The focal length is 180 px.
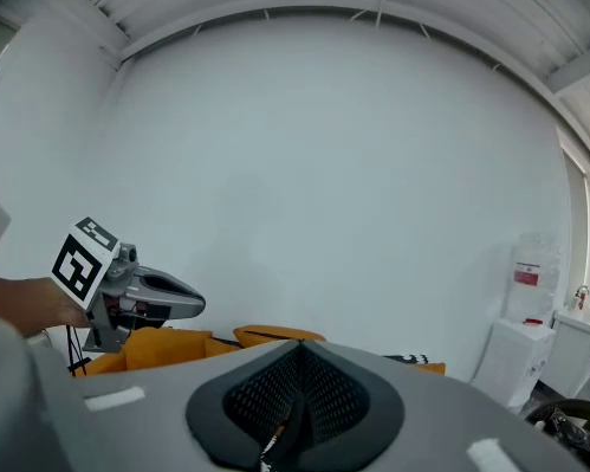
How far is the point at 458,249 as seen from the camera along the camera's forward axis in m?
0.68

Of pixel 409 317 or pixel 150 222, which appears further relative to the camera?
pixel 150 222

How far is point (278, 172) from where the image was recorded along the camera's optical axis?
798mm

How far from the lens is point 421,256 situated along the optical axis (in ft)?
2.30

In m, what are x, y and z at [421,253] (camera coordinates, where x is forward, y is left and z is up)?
(0.701, -0.572, -0.068)

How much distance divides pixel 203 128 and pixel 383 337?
1408 mm

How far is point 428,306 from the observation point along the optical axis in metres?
0.68

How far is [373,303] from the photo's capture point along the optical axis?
0.71 metres

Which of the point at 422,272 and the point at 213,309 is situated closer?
the point at 422,272

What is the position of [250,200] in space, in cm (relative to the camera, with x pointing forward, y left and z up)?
(80.4, 20.3, 16.2)

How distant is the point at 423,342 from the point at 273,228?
919 millimetres

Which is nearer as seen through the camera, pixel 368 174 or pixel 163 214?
pixel 368 174

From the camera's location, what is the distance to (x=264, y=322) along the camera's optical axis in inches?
29.96

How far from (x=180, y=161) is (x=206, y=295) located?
0.72 m

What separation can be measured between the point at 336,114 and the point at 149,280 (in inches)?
37.78

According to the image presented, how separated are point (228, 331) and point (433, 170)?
4.166 feet

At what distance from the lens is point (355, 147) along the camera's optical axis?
30.19 inches

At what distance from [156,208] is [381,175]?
1.16 meters

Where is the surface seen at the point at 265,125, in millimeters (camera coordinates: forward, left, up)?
(823, 147, 542)

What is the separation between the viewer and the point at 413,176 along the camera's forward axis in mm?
726

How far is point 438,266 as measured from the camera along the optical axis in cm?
68.5
